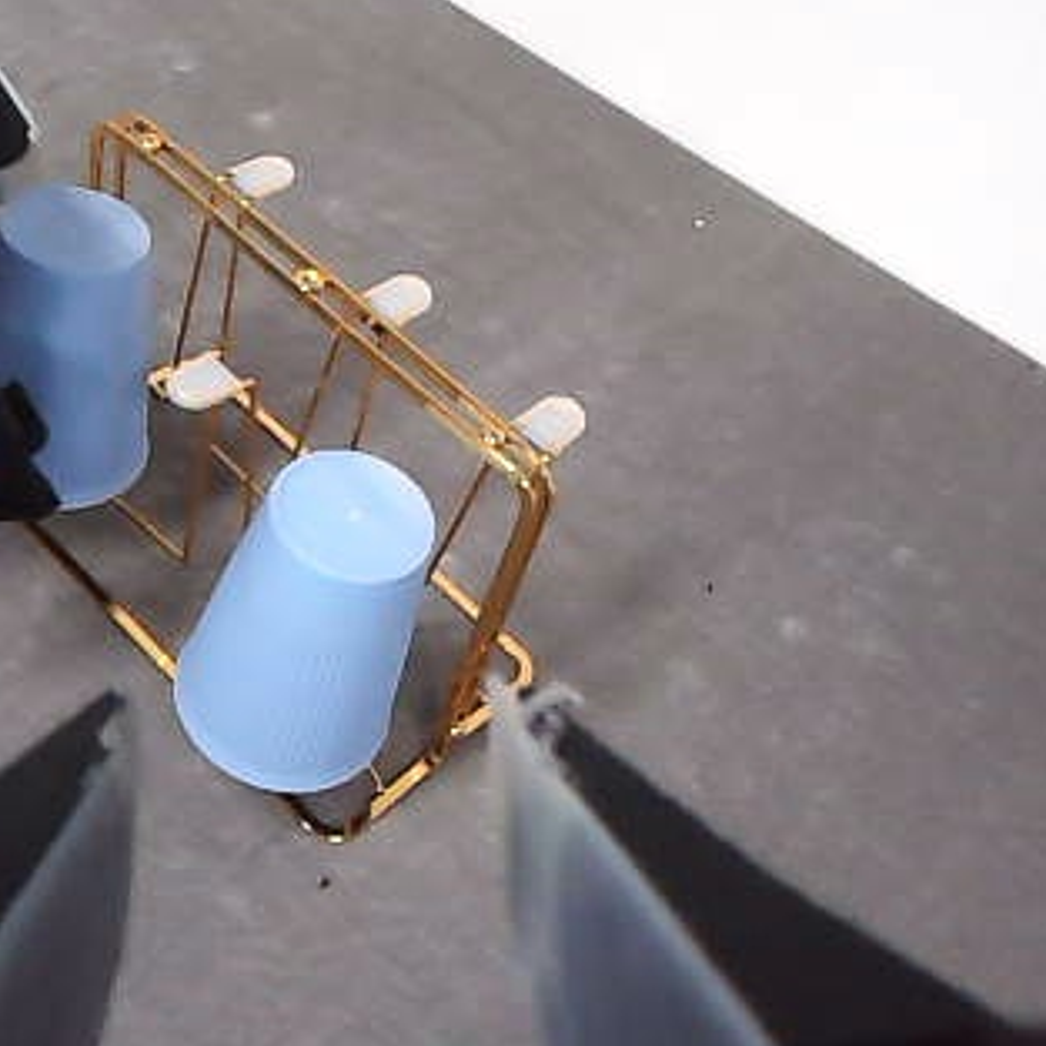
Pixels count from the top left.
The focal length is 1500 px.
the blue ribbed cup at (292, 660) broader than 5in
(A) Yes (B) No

B

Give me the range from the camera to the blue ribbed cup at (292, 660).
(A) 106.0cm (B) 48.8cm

B

